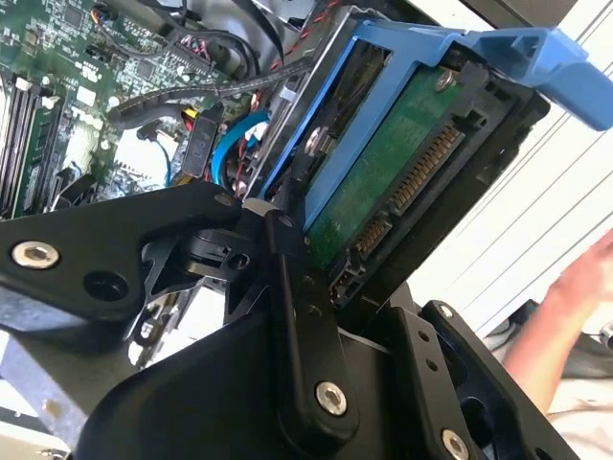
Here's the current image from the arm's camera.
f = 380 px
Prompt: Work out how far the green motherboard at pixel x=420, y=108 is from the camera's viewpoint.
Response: The depth of the green motherboard at pixel x=420, y=108 is 3.9 inches.

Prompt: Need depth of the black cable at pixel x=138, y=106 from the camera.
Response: The distance between the lens and the black cable at pixel x=138, y=106 is 6.8 inches.

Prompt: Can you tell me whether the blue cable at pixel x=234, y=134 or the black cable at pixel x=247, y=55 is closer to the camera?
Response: Of the two, the blue cable at pixel x=234, y=134 and the black cable at pixel x=247, y=55, the one nearest the camera is the blue cable.

